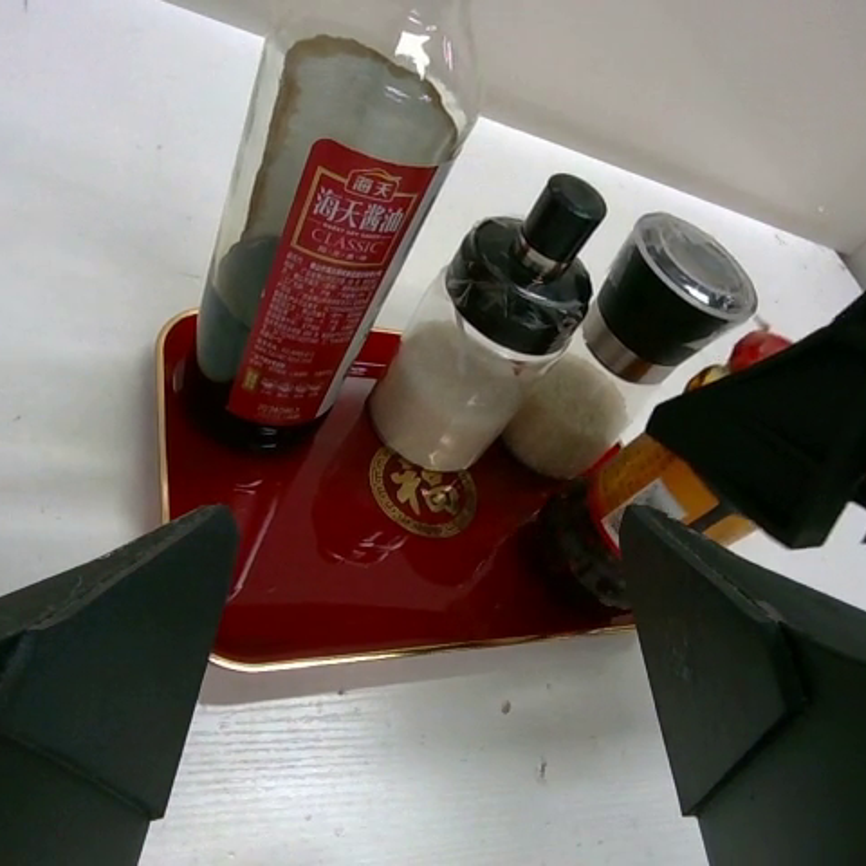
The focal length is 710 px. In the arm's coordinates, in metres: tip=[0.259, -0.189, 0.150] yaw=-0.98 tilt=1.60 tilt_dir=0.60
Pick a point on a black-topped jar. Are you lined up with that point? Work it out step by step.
Black-topped jar: pixel (498, 316)
Going straight down, the gripper lands at: (256, 726)
Offset right in the picture ~ 0.043 m
Offset up in the picture ~ 0.125 m
Picture right, in the arm's axes = (cos(yaw), sin(yaw)) = (cos(-0.98), sin(-0.98)) = (0.557, -0.830)
Picture up, in the arm's axes = (-sin(yaw), cos(yaw)) = (0.830, 0.557)
Move = offset right * picture right + offset up * picture up = 0.043 * (0.557, -0.830) + 0.125 * (0.830, 0.557) = (0.128, 0.034) m
Target = tip + move = (0.259, -0.189) + (0.128, 0.034) = (0.387, -0.155) m
Distance to move = sqrt(0.128**2 + 0.034**2) = 0.132 m
Lined up (within 0.02 m)? 0.132 >= 0.02, so no
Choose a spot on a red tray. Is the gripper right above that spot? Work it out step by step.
Red tray: pixel (374, 558)
Going straight down, the gripper lands at: (256, 726)
Offset right in the picture ~ 0.037 m
Offset up in the picture ~ 0.073 m
Picture right, in the arm's axes = (cos(yaw), sin(yaw)) = (cos(-0.98), sin(-0.98)) = (0.557, -0.830)
Picture up, in the arm's axes = (-sin(yaw), cos(yaw)) = (0.830, 0.557)
Move = offset right * picture right + offset up * picture up = 0.037 * (0.557, -0.830) + 0.073 * (0.830, 0.557) = (0.081, 0.010) m
Target = tip + move = (0.259, -0.189) + (0.081, 0.010) = (0.340, -0.179) m
Distance to move = sqrt(0.081**2 + 0.010**2) = 0.082 m
Lined up (within 0.02 m)? 0.082 >= 0.02, so no
